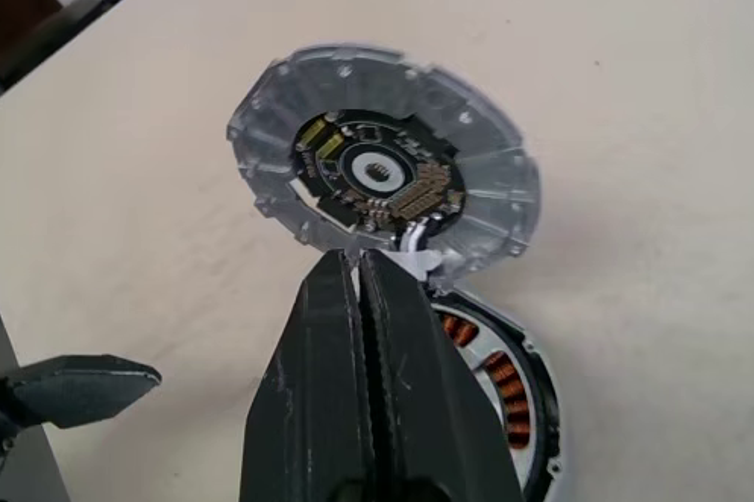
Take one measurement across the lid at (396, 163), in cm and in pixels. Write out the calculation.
Physical size ≈ 8.6 cm
Edge pixels: (239, 109), (537, 212)
Apparent size = sqrt((537 - 239)^2 + (212 - 109)^2) = 315 px
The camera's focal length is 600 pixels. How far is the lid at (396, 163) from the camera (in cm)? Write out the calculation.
Depth = focal length * physical size / apparent size = 600 * 8.6 / 315 = 16.4 cm
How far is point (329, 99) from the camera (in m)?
0.16
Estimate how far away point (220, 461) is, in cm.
22.4
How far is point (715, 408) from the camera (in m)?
0.17
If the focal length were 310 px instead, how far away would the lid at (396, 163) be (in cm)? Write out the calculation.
Depth = focal length * physical size / apparent size = 310 * 8.6 / 315 = 8.5 cm
